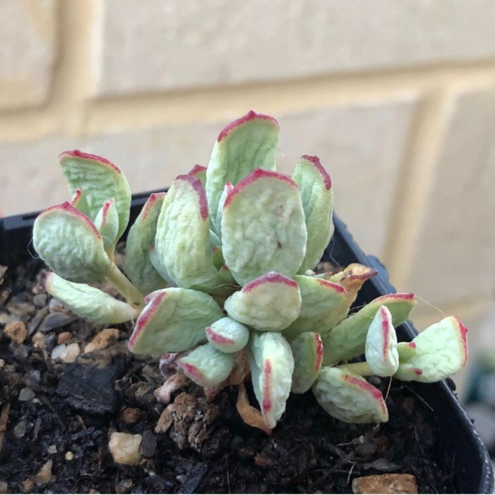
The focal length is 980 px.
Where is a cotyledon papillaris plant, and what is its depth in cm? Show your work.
Position in the image: (239, 278)
Edges: (50, 208), (448, 374)
Apparent size = √((448 - 50)² + (374 - 208)²) = 431 px
Actual size ≈ 10.1 cm
Depth = focal length · actual size / apparent size = 980 · 10.1 / 431 = 23.0 cm
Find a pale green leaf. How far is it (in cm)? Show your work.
Position in the image: (315, 206)
Edges: (312, 156), (317, 262)
Apparent size = √((317 - 312)² + (262 - 156)²) = 106 px
Actual size ≈ 2.6 cm
Depth = focal length · actual size / apparent size = 980 · 2.6 / 106 = 24.0 cm
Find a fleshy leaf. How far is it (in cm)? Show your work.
Position in the image: (264, 227)
Edges: (257, 276), (269, 171)
Apparent size = √((269 - 257)² + (276 - 171)²) = 106 px
Actual size ≈ 2.3 cm
Depth = focal length · actual size / apparent size = 980 · 2.3 / 106 = 21.3 cm
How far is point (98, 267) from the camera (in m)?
0.23
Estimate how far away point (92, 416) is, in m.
0.26
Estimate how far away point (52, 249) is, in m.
0.23
